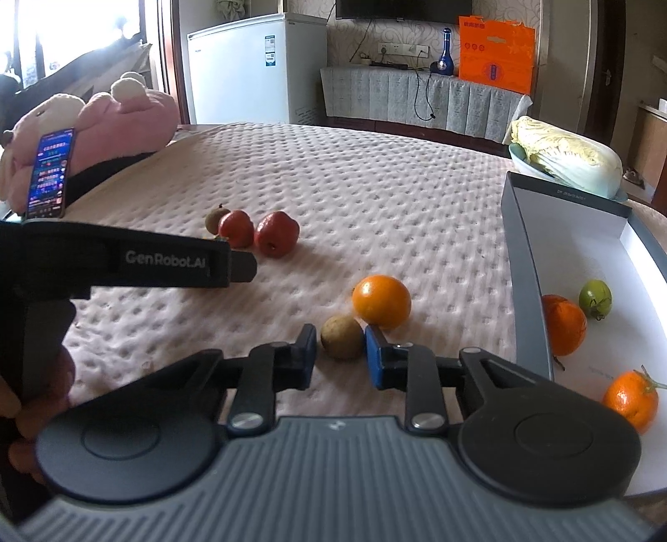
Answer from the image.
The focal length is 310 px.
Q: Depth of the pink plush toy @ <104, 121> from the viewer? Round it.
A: 36 cm
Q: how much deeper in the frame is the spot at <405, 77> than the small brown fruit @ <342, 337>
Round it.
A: 133 cm
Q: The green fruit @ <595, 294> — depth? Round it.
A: 16 cm
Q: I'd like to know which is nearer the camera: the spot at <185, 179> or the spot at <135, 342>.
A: the spot at <135, 342>
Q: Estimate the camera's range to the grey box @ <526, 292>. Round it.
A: 16 cm
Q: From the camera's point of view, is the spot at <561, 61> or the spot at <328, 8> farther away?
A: the spot at <328, 8>
